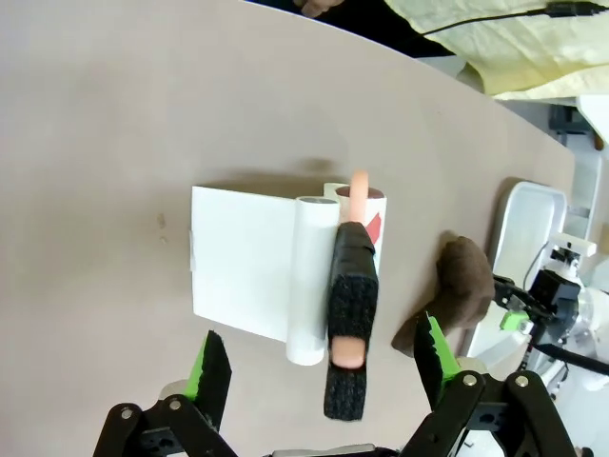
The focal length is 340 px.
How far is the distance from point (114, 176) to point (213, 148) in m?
0.07

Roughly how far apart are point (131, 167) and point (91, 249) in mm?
65

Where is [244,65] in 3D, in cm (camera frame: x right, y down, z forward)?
(-5.0, -13.5, 22.8)

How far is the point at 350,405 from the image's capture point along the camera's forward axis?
0.15m

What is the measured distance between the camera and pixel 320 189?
0.974ft

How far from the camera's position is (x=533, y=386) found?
0.09 meters

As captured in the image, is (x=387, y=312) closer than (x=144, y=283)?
No

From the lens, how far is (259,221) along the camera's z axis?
220 mm

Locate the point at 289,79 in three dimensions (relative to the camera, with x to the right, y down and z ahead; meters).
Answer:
(-0.017, -0.132, 0.250)

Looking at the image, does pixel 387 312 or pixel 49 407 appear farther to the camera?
pixel 387 312

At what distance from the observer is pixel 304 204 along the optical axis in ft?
0.63

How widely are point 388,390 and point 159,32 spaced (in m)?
0.49

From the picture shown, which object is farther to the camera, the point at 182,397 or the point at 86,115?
the point at 86,115

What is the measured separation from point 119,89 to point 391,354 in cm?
41.8

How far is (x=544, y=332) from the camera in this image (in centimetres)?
37.5

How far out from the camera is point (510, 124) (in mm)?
445

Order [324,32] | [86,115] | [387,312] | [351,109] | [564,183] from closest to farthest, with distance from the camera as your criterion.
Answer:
[86,115] → [324,32] → [351,109] → [387,312] → [564,183]

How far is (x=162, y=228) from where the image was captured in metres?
0.23

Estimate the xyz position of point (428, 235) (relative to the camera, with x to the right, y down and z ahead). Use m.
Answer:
(0.142, -0.013, 0.398)

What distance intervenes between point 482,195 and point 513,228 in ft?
0.48

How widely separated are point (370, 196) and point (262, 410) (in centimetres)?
25.0

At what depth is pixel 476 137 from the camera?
401 mm

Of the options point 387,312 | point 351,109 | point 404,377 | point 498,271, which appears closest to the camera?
point 351,109
